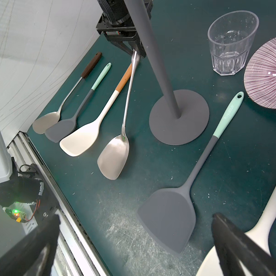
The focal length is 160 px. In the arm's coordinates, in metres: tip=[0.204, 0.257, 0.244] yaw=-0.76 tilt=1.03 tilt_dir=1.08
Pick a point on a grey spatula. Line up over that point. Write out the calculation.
Grey spatula: at (227, 112)
Spot straight below the gripper: (186, 226)
Offset right in the image ~ 0.111 m
Offset up in the image ~ 0.192 m
Image right, in the arm's axes = (cos(yaw), sin(yaw)) = (cos(-0.76), sin(-0.76)) = (0.725, -0.689)
Image up, in the arm's axes = (-sin(yaw), cos(yaw)) = (0.689, 0.725)
Move = offset right * image right + offset up * image up = 0.111 * (0.725, -0.689) + 0.192 * (0.689, 0.725) = (0.213, 0.063) m
Target = tip + move = (0.204, 0.257) + (0.213, 0.063) = (0.417, 0.320) m
Distance to move = sqrt(0.213**2 + 0.063**2) = 0.222 m
Lined up before the move (within 0.02 m)? 0.222 >= 0.02, so no
